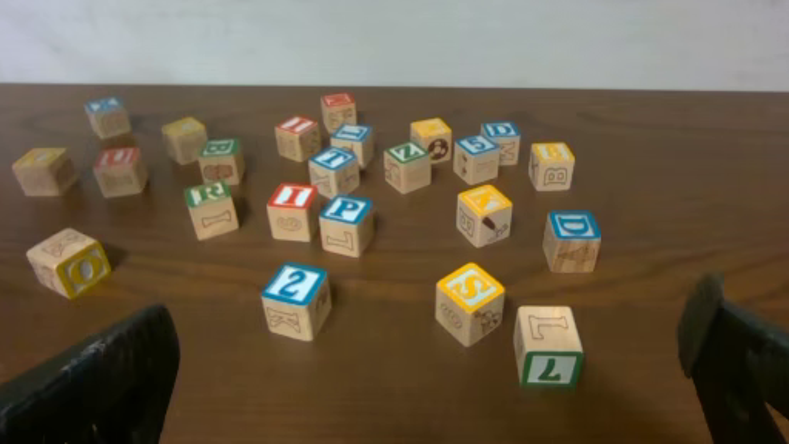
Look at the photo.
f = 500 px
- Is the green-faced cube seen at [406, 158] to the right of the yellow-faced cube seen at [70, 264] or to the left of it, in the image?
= right
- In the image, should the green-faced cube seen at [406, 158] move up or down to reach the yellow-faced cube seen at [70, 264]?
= down
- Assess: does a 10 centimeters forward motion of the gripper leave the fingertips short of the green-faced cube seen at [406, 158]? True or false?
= true
